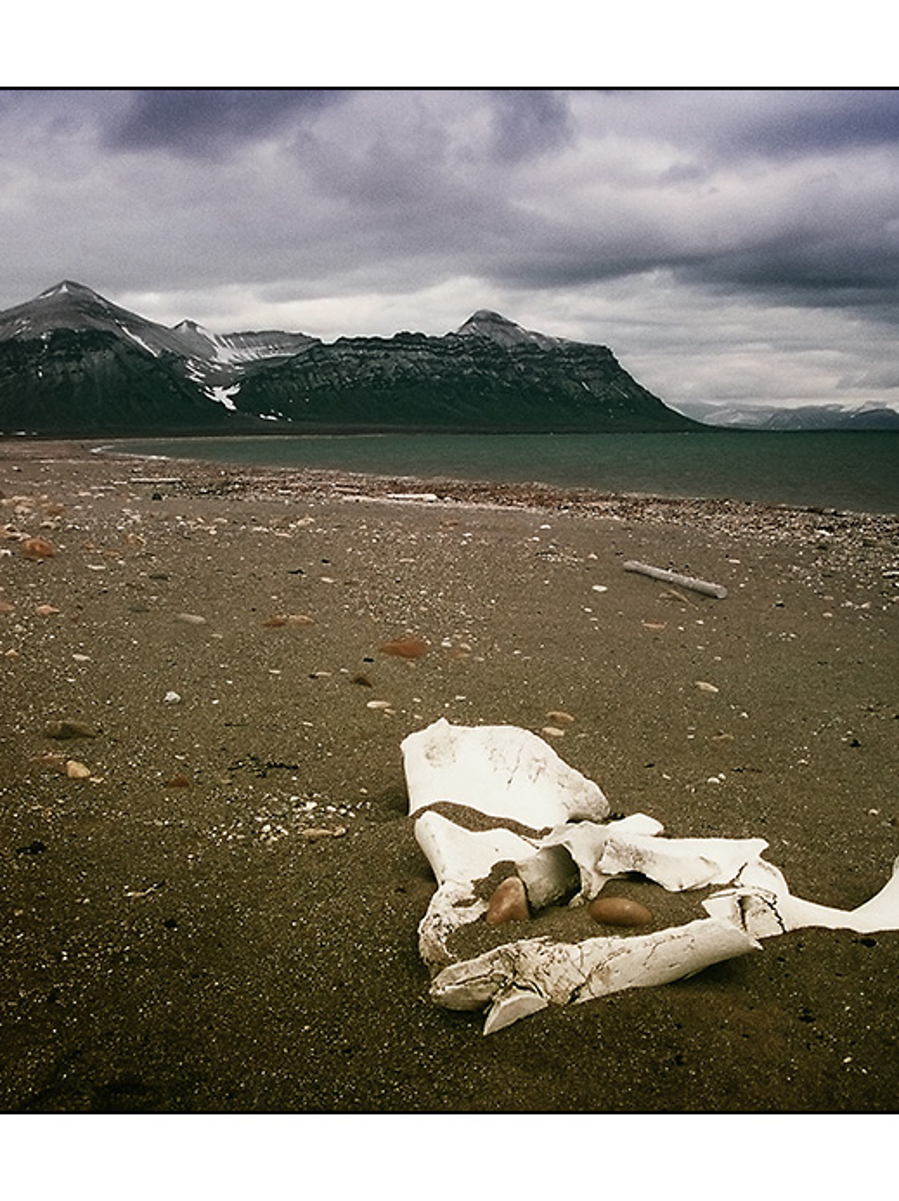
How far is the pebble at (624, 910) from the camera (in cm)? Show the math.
Endpoints: (588, 911), (651, 913)
Actual size: about 13.1 cm
Size in pixels = sqrt((651 - 588)^2 + (913 - 911)^2) = 63 px
Focal length: about 940 px
Distance = focal length * actual size / size in pixels = 940 * 13.1 / 63 = 195.5 cm
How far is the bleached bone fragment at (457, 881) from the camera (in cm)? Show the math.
Endpoints: (434, 811), (434, 971)
Actual size: about 36.7 cm
Size in pixels = 971 - 811 = 160 px
Distance = focal length * actual size / size in pixels = 940 * 36.7 / 160 = 215.6 cm
